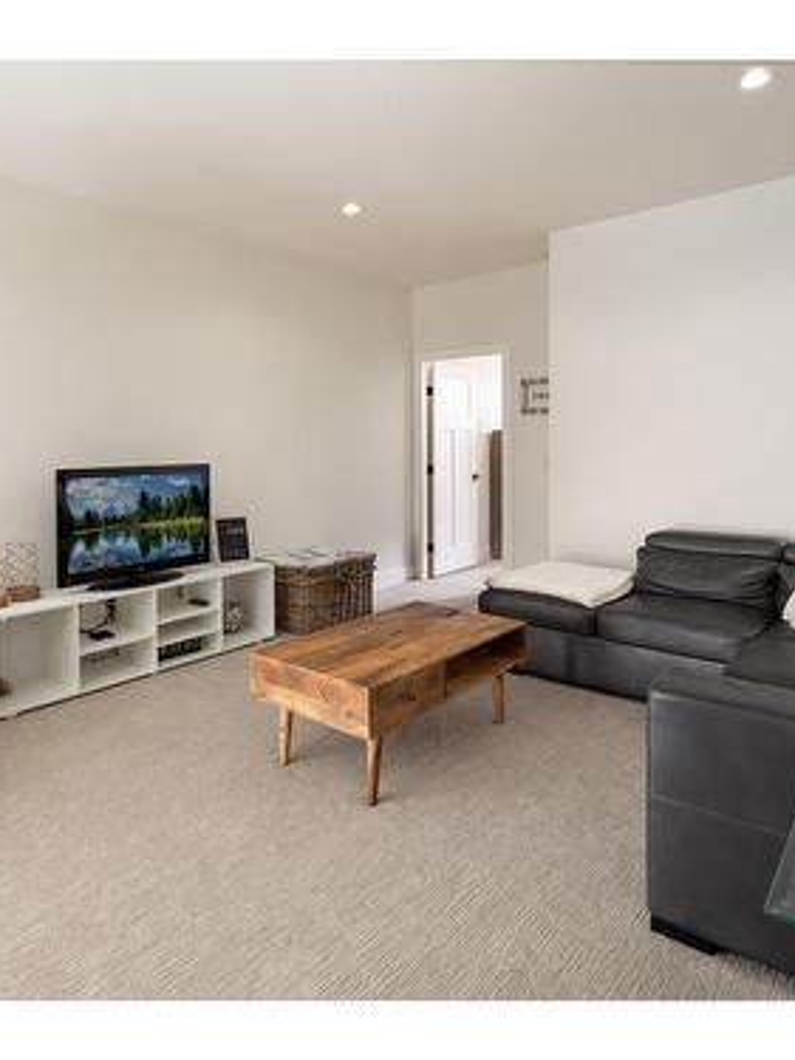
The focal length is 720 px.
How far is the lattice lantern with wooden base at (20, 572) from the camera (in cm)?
372.9
